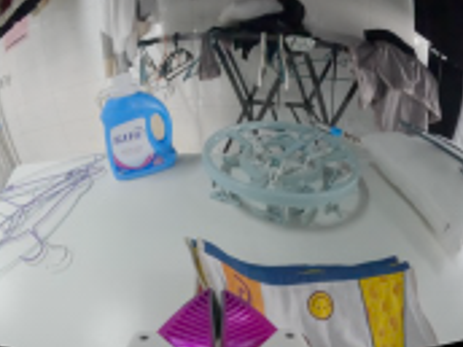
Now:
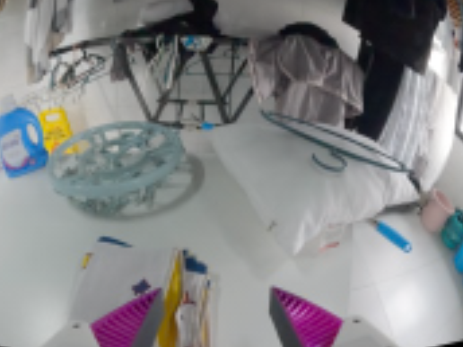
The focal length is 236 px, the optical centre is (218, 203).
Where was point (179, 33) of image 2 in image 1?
[282, 32]
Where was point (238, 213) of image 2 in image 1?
[407, 218]
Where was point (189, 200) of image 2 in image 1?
[367, 206]
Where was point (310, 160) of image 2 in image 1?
[459, 171]
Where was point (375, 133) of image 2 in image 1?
[448, 138]
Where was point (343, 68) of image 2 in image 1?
[424, 77]
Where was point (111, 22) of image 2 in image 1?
[184, 19]
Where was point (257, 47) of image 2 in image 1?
[357, 53]
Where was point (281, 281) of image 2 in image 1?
[447, 273]
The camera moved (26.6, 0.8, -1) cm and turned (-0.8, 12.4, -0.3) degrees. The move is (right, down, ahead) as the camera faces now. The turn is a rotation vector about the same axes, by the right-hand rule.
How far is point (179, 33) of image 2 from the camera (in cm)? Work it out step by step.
Match in image 1: (282, 32)
Lens distortion: too large to triangulate
Estimated depth ≈ 80.9 cm
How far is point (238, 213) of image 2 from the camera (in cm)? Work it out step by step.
Match in image 1: (407, 218)
Lens distortion: too large to triangulate
Estimated depth ≈ 45.8 cm
